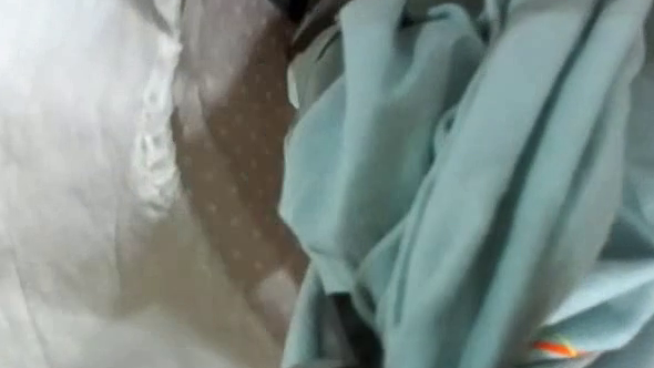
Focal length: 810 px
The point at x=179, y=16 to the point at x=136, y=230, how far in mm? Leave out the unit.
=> 91
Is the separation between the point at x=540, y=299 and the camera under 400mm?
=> yes
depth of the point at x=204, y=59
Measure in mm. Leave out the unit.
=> 405
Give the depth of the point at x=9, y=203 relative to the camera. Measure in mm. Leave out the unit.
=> 265
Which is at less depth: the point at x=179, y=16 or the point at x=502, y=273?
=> point at x=502, y=273
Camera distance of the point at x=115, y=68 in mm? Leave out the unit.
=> 304
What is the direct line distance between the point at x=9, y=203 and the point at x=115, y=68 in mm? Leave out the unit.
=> 69
